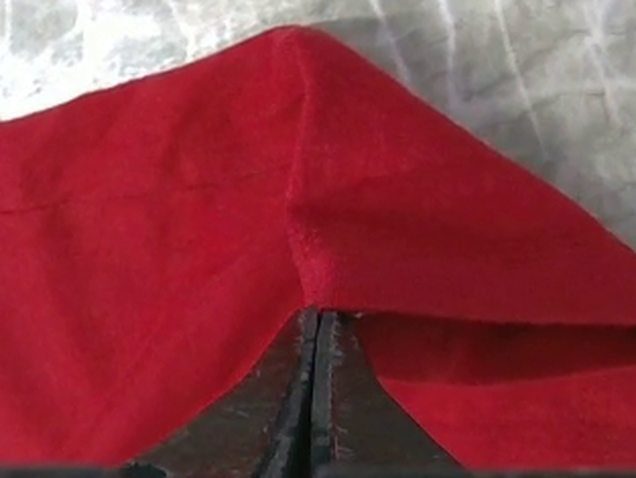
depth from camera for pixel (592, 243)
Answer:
That's 17.5 centimeters.
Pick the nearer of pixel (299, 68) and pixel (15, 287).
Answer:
That would be pixel (299, 68).
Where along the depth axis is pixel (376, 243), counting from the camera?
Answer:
17.2 centimeters from the camera.
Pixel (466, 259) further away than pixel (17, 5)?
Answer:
no
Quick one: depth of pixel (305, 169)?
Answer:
About 17.6 centimeters from the camera.
